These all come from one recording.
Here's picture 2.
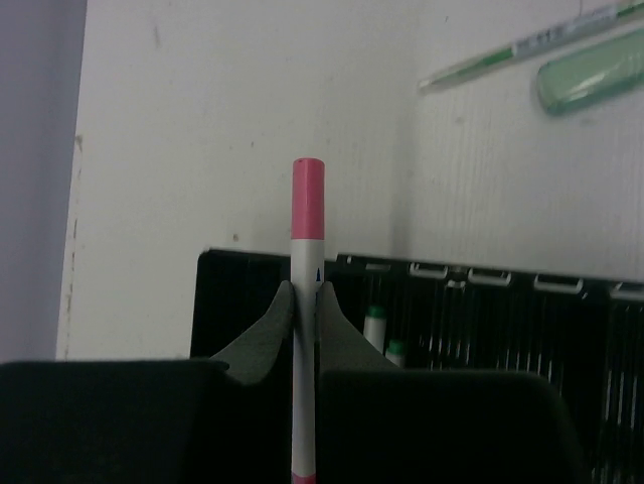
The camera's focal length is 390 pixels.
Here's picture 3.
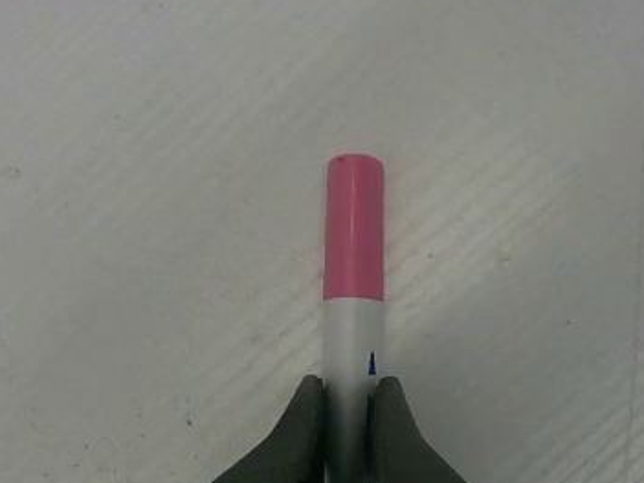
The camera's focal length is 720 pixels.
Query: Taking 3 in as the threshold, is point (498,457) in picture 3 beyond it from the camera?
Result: Yes
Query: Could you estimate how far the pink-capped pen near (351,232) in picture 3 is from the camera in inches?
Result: 5.8
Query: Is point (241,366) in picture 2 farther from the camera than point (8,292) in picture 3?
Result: No
